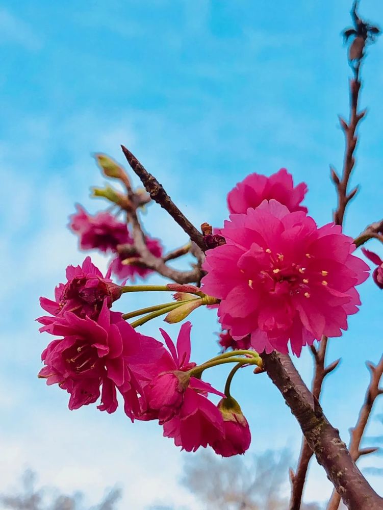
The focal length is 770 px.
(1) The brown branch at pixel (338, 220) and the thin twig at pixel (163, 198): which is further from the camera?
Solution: brown branch
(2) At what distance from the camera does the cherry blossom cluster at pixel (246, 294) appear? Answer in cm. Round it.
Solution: 18
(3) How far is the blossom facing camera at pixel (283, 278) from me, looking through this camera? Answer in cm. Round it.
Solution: 19
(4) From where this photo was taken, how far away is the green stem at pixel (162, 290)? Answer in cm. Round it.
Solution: 20
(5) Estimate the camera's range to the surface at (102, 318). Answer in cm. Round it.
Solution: 18
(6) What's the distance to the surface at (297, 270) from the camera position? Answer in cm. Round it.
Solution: 19
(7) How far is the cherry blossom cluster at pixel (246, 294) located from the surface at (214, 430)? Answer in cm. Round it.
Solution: 4
